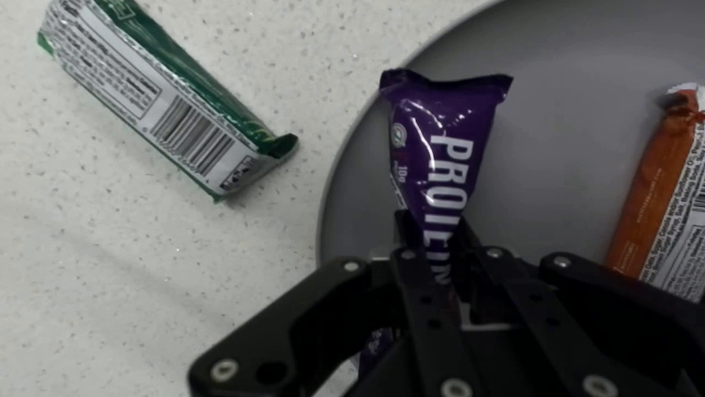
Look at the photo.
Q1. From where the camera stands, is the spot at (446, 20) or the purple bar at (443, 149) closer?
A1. The purple bar at (443, 149) is in front.

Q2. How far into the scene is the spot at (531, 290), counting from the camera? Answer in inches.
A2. About 3.9 in.

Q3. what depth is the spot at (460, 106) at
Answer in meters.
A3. 0.137 m from the camera.

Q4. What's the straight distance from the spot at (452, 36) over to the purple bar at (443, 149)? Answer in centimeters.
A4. Around 6.0 cm, point to point.

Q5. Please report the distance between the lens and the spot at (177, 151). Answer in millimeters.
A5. Its depth is about 188 mm.

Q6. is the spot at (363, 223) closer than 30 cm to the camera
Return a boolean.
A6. True

